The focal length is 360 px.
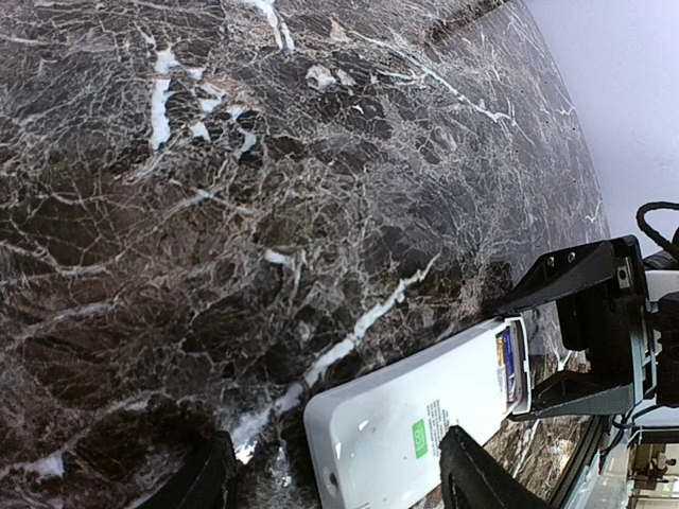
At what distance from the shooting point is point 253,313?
0.359 feet

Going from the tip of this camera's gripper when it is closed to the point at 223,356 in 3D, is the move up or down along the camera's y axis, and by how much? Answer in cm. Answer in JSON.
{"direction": "up", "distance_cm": 2.4}

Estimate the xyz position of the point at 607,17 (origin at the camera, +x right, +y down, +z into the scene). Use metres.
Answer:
(0.547, -0.471, 0.462)

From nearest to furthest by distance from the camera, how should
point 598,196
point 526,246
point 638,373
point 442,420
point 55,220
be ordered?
point 55,220 → point 442,420 → point 638,373 → point 526,246 → point 598,196

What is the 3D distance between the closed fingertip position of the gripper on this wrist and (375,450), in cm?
2.0

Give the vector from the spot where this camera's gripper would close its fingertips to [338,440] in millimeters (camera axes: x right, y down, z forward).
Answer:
(0, 1, 6)

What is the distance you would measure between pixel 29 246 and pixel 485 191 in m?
0.23

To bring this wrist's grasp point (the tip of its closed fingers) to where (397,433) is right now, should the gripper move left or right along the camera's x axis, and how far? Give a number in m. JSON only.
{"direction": "right", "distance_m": 0.020}

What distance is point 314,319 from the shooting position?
0.402ft

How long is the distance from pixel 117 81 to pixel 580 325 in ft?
0.92

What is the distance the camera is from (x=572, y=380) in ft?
0.62

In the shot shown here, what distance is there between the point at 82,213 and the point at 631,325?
0.837 ft

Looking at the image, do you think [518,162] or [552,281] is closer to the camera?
[552,281]

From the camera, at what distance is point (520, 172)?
0.852ft

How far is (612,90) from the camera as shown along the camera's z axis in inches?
19.33

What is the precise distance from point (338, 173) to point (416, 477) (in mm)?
120

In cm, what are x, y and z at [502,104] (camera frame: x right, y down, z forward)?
(14.7, -12.9, 26.9)

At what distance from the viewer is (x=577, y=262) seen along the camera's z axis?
16.7 centimetres

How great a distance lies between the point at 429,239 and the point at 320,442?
0.347ft

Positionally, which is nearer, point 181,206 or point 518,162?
point 181,206

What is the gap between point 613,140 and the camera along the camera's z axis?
0.51 m

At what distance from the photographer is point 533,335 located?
8.98 inches

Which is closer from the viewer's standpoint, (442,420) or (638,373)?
(442,420)

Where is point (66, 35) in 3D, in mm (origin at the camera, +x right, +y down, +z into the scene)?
(-86, -71, 81)

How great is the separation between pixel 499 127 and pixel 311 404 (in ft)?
0.80

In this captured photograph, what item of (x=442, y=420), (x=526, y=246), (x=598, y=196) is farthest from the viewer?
(x=598, y=196)

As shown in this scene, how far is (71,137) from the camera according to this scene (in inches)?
3.23
